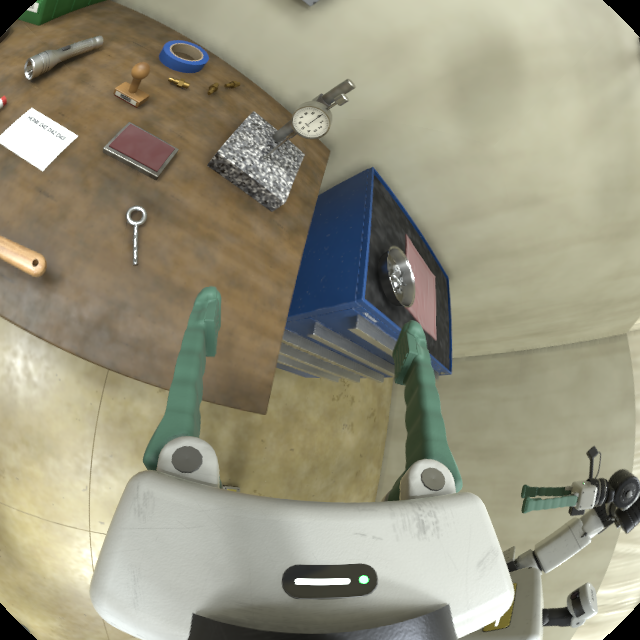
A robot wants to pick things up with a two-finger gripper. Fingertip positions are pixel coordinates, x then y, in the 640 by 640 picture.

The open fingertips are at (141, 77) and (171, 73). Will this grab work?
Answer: No

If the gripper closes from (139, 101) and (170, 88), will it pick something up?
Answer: No

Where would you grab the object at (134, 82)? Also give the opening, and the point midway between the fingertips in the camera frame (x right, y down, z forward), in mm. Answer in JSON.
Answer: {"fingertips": [[127, 74], [148, 84]], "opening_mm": 46, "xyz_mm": [-281, -373, 196]}

